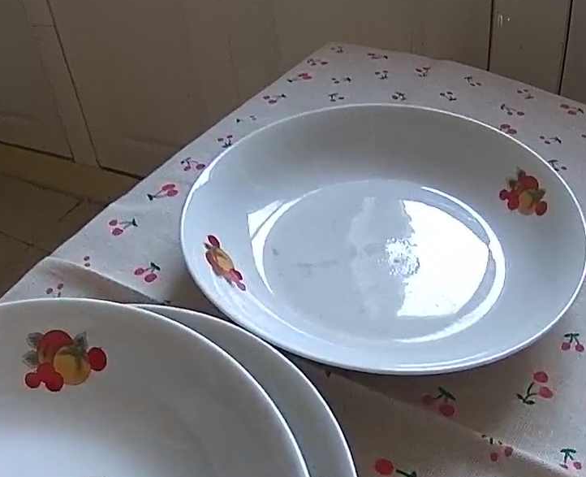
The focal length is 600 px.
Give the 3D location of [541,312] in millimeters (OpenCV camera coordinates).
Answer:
(100, 25, 226)

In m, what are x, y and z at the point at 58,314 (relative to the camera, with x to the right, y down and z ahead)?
(-0.071, 0.022, 0.172)

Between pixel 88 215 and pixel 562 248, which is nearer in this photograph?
pixel 562 248

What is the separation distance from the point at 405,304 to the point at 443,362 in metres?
0.055

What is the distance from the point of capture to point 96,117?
1121 millimetres

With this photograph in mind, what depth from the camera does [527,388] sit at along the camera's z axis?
225mm

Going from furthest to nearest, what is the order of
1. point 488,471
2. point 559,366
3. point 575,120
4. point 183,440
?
1. point 575,120
2. point 559,366
3. point 488,471
4. point 183,440

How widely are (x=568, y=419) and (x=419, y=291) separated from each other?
0.289 ft

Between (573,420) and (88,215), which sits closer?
(573,420)

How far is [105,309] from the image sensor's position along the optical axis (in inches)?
6.69

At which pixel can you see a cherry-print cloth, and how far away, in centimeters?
[509, 435], 20.9 centimeters

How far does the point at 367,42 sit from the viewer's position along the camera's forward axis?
0.743 metres

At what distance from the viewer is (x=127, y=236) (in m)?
0.316

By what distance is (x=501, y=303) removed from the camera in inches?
10.22

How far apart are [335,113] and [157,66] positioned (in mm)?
702

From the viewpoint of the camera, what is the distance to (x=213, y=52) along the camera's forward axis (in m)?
0.878

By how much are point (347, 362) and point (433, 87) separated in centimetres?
26.8

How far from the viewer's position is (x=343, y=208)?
31.5cm
